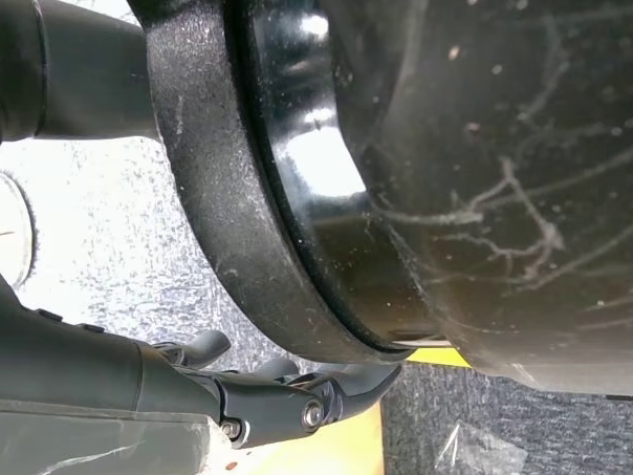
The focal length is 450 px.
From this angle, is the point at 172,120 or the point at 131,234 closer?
the point at 172,120

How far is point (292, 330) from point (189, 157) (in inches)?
2.12

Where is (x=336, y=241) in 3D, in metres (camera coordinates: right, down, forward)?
(0.004, 0.001, 0.106)

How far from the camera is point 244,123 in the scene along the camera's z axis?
0.324ft

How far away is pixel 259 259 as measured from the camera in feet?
0.359

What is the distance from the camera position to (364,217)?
100 millimetres

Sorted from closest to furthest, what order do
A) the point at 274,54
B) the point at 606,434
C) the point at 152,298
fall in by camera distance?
the point at 274,54
the point at 606,434
the point at 152,298

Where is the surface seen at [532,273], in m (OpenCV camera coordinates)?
(0.031, 0.005, 0.068)

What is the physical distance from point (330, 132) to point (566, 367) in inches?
2.67

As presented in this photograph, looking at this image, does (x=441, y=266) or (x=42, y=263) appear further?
(x=42, y=263)

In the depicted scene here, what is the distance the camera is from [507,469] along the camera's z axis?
0.737 metres

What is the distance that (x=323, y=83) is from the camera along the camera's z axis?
3.67 inches

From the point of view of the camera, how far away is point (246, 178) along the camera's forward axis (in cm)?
10.2

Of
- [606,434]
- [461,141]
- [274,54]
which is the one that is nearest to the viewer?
[461,141]

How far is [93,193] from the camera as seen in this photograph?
3.296ft

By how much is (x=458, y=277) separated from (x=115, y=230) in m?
1.023

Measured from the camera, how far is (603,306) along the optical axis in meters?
0.071

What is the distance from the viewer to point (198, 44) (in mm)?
99

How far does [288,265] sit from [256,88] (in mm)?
41

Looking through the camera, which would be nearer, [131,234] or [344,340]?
[344,340]

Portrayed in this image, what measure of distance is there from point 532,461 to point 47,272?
1106 mm

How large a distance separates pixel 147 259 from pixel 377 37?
967 millimetres

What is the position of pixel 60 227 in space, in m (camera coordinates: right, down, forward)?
(-0.628, -0.026, 1.055)
